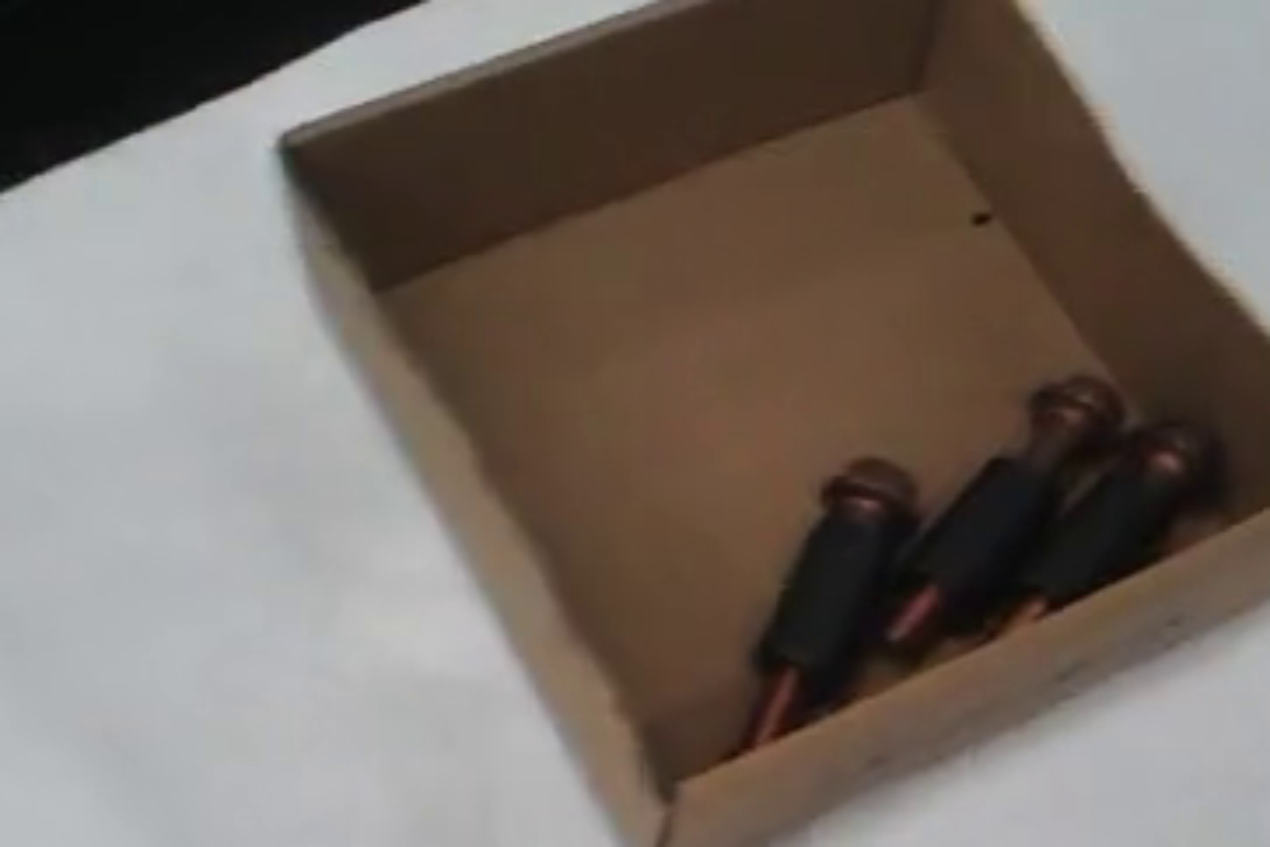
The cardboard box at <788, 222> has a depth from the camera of 37.9 centimetres.
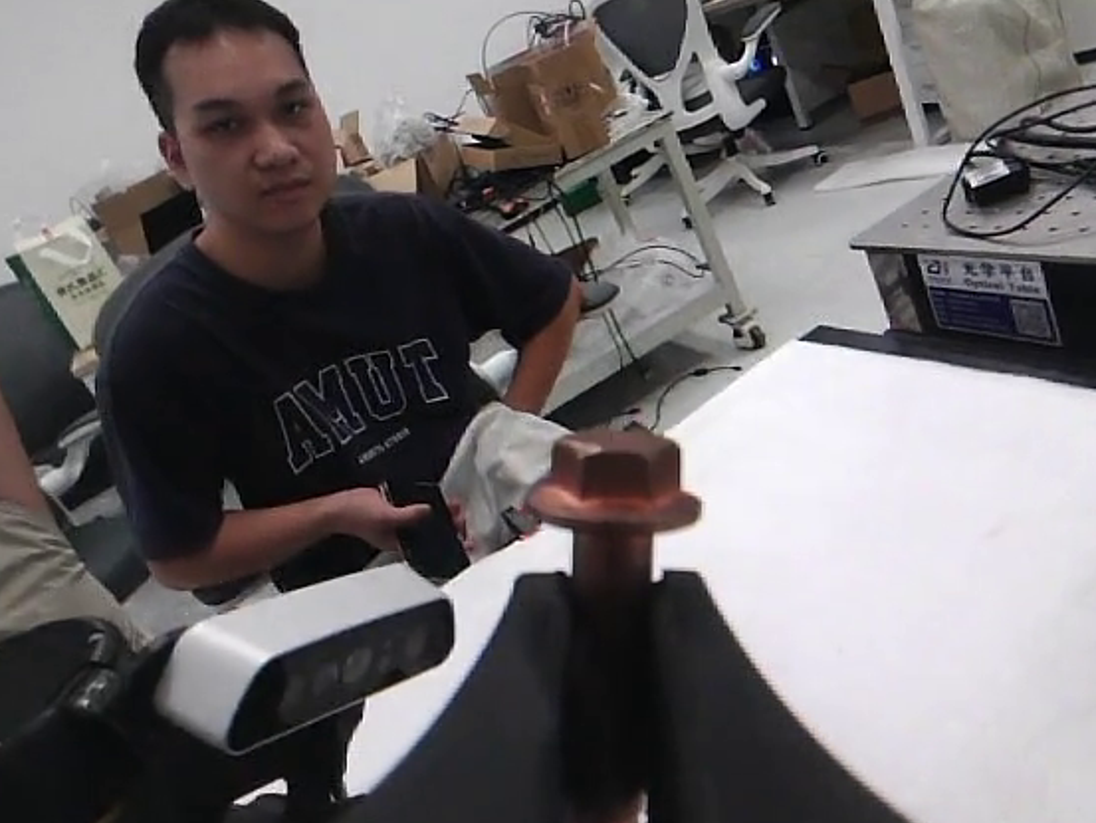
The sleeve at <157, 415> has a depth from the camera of 102.8 centimetres.
